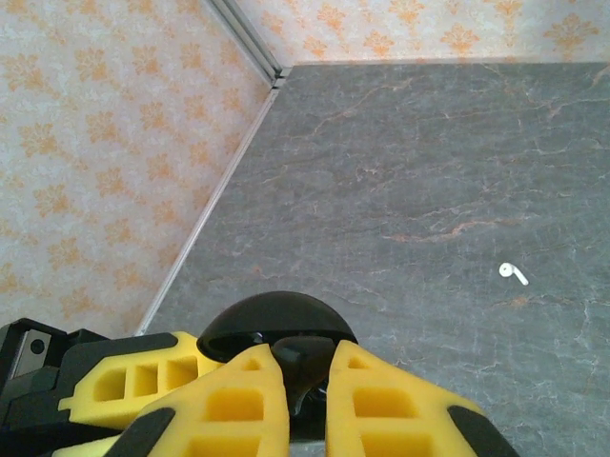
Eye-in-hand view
Query: What is the distance between the camera and the black earbud at pixel (303, 373) (cm)? A rough figure will do. Format: JSON
Result: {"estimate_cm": 8}
Query: Which of the white earbud at pixel (505, 269) and the bench at pixel (429, 143) is at the front, depth-wise? Format: JSON
Result: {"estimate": "white earbud"}
Query: does the spot at pixel (586, 308) sit closer to the lens than the spot at pixel (222, 373) does
Format: JSON
Result: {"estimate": false}
